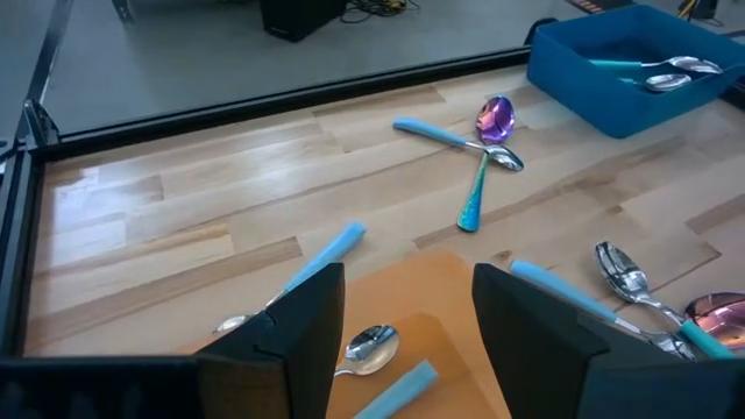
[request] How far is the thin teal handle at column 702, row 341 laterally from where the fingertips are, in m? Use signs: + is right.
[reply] +0.24
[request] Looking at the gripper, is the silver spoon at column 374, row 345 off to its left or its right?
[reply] left
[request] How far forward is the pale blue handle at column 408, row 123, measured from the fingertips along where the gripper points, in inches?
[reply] 14
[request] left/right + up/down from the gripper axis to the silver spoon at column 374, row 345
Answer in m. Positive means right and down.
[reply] [-0.01, +0.12]
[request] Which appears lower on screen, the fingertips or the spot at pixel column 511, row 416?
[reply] the spot at pixel column 511, row 416
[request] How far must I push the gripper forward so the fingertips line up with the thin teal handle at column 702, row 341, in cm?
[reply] 14
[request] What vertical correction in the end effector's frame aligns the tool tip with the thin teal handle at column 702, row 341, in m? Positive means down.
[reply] +0.13
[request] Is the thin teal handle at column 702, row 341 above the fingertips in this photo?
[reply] no
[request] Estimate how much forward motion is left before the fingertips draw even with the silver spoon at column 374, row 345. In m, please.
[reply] 0.12
